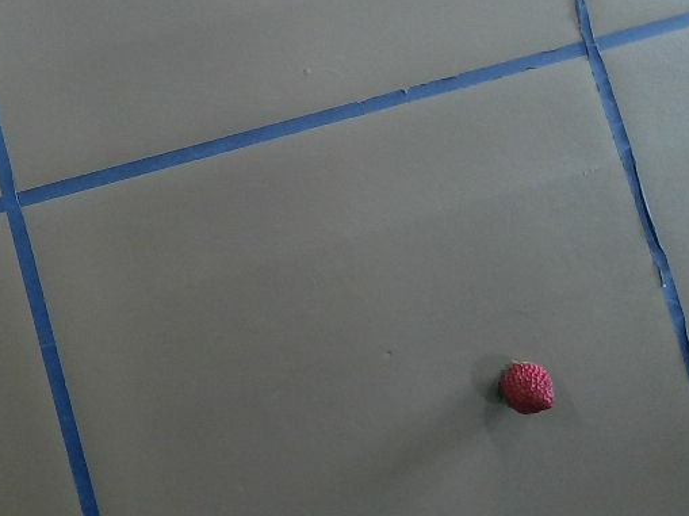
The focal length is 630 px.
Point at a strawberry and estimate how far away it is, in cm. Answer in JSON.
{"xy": [525, 381], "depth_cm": 38.4}
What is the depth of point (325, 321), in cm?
40.4
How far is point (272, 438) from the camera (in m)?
0.396
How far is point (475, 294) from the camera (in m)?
0.410
